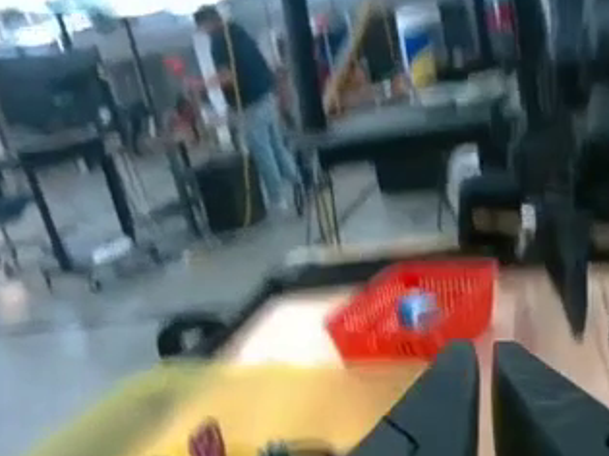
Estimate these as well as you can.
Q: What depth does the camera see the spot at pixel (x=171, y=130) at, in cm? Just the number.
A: 396.5
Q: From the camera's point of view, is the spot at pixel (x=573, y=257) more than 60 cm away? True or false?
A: False.
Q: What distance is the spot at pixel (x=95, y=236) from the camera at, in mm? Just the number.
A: 4057
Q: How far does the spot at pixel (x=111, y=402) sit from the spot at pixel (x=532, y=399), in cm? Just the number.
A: 47.3
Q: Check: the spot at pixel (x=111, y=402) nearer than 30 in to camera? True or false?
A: True.
